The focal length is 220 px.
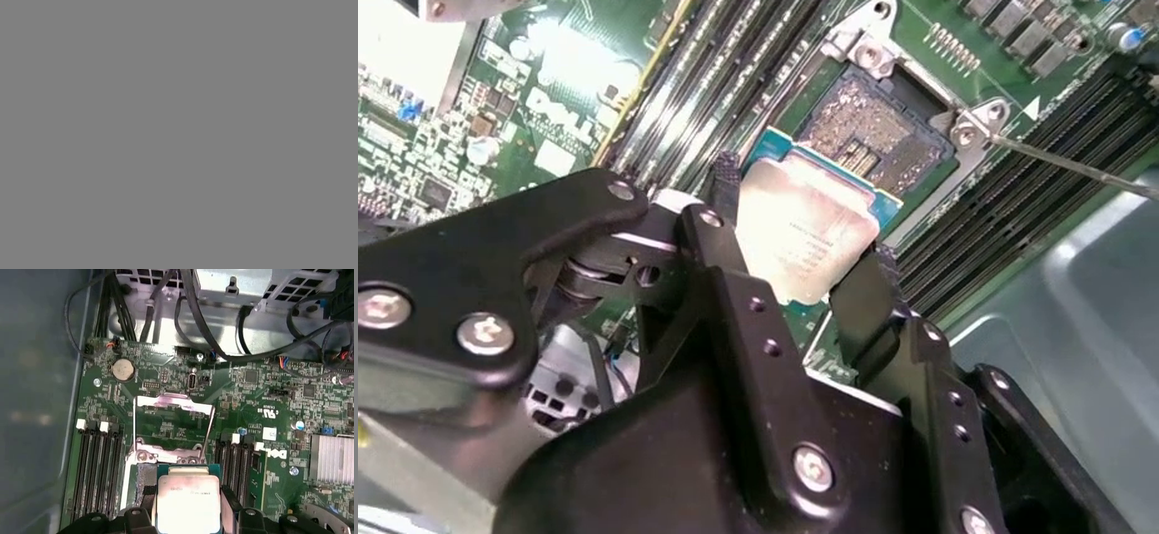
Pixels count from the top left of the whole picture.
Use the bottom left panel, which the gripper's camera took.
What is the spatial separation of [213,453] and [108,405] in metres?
0.11

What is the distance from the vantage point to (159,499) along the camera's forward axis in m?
0.15

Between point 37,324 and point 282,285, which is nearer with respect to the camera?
point 37,324

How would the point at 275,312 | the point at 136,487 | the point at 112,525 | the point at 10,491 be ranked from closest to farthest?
the point at 112,525, the point at 10,491, the point at 136,487, the point at 275,312

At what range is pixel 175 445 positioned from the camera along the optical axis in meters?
0.21

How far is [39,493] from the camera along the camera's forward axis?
165mm

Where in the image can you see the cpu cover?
[166,401]

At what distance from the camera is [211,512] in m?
0.15

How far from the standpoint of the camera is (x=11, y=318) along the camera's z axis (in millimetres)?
118

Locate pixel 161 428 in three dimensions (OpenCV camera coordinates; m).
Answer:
(-0.013, 0.023, 0.207)

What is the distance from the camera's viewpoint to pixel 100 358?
0.694 ft

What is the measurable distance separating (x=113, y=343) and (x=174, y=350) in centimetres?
5.7

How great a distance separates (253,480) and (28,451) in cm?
17.8

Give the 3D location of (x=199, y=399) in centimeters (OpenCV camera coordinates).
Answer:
(2.3, -0.5, 21.0)

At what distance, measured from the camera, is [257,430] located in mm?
209

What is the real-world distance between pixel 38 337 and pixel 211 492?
0.15 m

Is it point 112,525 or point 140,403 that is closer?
point 112,525

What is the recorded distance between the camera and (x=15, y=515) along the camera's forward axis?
0.14 metres
